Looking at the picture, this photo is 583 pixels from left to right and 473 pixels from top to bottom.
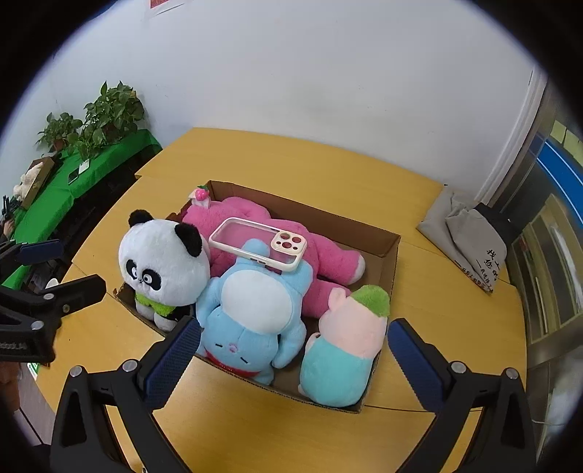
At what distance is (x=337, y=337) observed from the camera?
0.28 m

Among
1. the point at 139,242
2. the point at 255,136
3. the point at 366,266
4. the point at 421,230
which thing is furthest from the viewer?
the point at 255,136

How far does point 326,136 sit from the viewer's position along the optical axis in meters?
0.77

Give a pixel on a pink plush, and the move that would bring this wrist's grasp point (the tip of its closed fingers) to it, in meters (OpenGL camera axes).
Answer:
(328, 258), offset (0.061, 0.024, -0.275)

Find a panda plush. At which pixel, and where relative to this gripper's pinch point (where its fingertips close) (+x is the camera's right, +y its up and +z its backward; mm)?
(164, 265), offset (-181, 18, -145)

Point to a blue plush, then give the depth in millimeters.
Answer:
(254, 309), 286 millimeters

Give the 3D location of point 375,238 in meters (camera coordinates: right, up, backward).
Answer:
(0.174, 0.027, -0.453)

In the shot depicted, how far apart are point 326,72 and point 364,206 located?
0.48 meters

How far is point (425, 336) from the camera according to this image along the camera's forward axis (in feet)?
1.27

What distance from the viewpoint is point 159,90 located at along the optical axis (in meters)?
0.72

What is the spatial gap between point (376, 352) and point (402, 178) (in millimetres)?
653

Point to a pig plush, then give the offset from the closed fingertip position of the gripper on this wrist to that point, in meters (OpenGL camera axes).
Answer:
[346, 345], offset (0.068, -0.086, -0.140)

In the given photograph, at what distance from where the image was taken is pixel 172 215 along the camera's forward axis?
0.43 meters

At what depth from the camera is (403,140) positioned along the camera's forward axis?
2.198 ft

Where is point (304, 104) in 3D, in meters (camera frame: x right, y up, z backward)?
(0.039, 0.533, -0.684)

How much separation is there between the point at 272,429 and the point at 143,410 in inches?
13.29

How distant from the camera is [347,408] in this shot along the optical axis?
0.855 ft

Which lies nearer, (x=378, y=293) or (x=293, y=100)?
(x=378, y=293)

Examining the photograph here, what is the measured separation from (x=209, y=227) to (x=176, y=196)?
313 millimetres

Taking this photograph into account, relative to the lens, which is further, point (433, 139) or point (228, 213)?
point (433, 139)

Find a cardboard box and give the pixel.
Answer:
(392, 247)

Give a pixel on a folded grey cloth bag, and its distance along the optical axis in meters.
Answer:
(470,233), 0.506 meters

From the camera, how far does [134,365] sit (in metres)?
0.07
